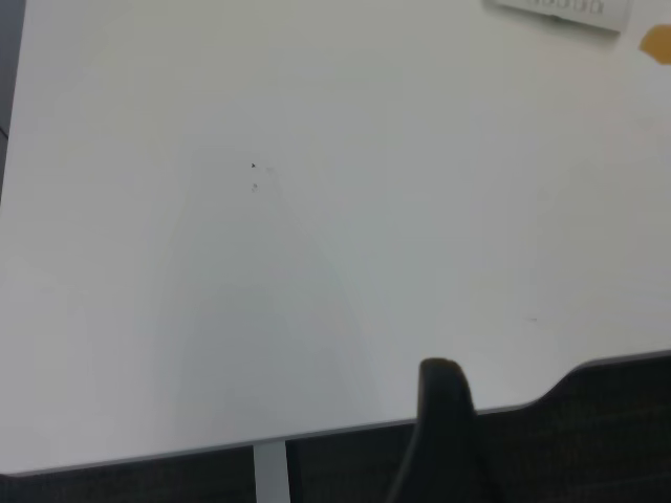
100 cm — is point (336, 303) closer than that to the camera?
yes
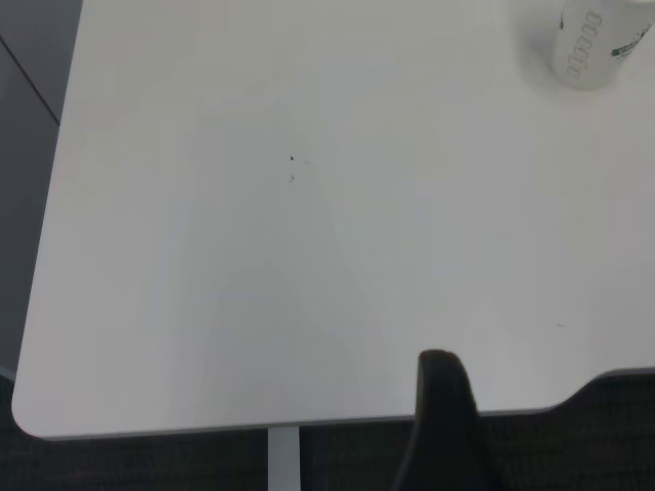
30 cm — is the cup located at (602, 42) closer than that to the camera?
no
